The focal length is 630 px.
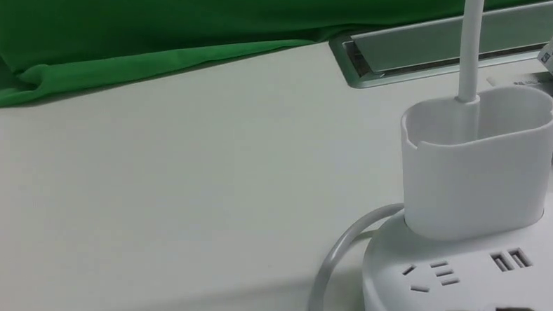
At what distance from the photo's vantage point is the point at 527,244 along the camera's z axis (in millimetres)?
309

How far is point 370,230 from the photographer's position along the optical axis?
1.286ft

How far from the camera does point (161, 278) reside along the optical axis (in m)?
0.382

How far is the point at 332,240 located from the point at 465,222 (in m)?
0.099

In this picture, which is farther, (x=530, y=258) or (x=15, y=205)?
(x=15, y=205)

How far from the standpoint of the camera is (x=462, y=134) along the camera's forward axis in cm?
32.3

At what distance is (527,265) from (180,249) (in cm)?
20.7

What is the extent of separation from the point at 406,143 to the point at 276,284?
117 mm

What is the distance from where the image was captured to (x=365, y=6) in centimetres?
64.3

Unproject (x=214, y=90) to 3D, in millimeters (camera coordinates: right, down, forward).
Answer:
(-58, -61, 595)

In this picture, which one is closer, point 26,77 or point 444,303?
point 444,303

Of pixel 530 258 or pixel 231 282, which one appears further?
pixel 231 282

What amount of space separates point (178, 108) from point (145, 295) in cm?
24.0

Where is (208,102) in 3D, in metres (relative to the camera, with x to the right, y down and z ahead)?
(-0.062, -0.048, 0.574)

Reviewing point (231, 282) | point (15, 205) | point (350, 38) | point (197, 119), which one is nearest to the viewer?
point (231, 282)

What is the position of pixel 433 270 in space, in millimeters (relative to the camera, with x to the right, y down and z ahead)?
(74, 55, 302)

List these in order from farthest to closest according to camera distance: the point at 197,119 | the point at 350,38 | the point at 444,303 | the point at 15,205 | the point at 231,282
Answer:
the point at 350,38 → the point at 197,119 → the point at 15,205 → the point at 231,282 → the point at 444,303

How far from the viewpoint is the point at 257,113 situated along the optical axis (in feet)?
1.787

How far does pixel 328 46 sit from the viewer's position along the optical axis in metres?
0.640

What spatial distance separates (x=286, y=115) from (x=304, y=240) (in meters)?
0.166

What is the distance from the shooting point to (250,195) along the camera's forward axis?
1.449ft

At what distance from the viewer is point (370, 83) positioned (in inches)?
21.80

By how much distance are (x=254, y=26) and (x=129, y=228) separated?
0.296m
